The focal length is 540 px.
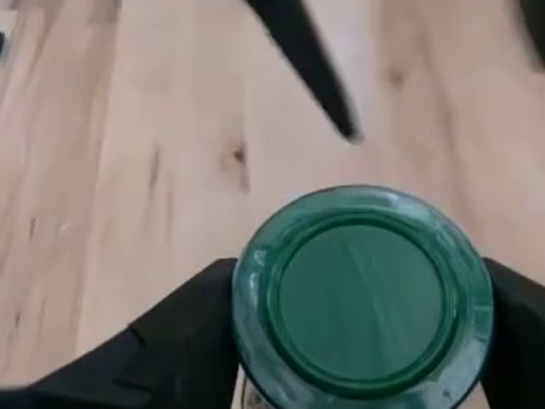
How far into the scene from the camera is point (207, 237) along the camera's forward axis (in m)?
0.296

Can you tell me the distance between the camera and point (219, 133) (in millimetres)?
335

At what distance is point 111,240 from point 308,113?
0.140 m

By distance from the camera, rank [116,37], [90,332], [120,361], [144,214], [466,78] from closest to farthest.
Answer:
[120,361], [90,332], [144,214], [466,78], [116,37]

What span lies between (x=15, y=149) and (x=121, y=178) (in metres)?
0.073

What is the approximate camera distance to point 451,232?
9.1 cm

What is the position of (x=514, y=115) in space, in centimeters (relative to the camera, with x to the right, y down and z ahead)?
(15.2, -5.6, 32.9)

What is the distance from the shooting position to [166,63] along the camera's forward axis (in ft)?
1.215

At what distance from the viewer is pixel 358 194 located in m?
0.096

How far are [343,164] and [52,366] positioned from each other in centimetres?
18.6

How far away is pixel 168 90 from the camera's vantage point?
1.170ft

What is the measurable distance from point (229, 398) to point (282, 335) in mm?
18

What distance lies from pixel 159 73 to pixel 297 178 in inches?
4.99

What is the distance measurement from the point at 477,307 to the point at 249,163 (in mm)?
245

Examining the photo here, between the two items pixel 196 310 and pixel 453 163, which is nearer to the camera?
pixel 196 310

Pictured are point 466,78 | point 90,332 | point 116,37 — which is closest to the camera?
point 90,332

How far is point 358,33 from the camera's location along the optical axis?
14.79 inches

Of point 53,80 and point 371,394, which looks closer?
point 371,394

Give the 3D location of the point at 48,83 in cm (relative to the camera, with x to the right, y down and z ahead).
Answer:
(-14.8, -8.1, 36.7)

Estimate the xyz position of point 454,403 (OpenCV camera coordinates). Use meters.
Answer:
(0.027, 0.030, 0.079)

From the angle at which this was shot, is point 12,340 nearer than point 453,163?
Yes

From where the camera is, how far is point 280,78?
1.170 feet

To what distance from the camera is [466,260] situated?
0.088 meters
